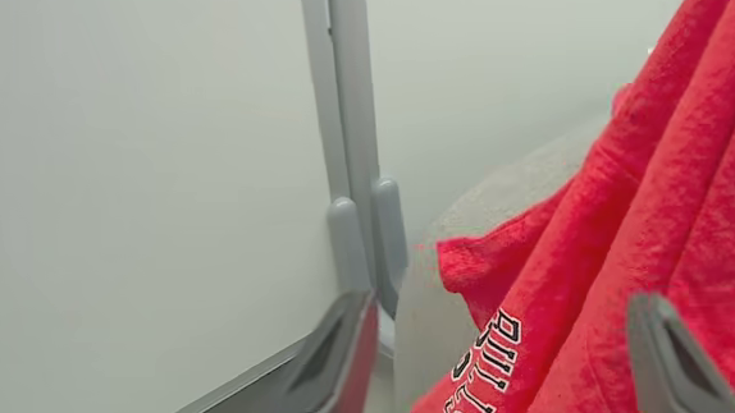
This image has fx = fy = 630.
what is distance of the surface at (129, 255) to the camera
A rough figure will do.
66 centimetres
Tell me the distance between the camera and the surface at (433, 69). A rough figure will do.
85 centimetres
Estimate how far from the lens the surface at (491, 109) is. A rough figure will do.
95 centimetres
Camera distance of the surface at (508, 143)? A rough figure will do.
100 centimetres
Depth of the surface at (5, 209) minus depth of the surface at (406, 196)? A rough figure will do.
-31 centimetres
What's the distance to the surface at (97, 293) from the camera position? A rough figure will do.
64 centimetres
